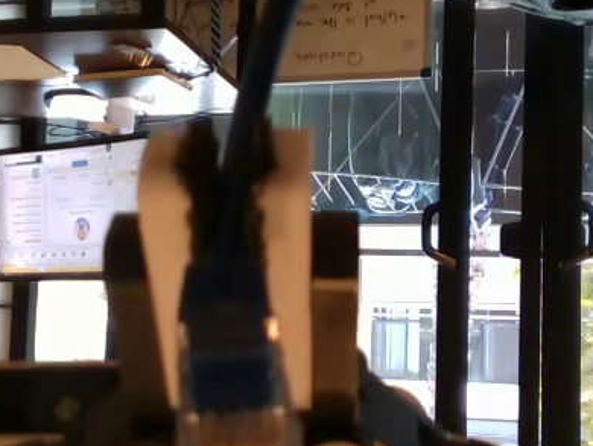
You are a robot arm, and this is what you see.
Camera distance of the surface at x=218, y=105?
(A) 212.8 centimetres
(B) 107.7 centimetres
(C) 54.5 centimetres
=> (A) 212.8 centimetres
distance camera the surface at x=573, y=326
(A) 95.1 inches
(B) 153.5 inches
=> (A) 95.1 inches
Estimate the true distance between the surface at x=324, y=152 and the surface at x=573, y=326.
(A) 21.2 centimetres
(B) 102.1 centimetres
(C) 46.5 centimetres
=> (B) 102.1 centimetres
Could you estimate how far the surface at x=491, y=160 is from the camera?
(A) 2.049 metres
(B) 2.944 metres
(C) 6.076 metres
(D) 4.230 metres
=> (B) 2.944 metres
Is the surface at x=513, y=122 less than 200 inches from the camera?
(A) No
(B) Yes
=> (B) Yes
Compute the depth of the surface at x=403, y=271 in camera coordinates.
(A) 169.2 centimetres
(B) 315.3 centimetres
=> (B) 315.3 centimetres
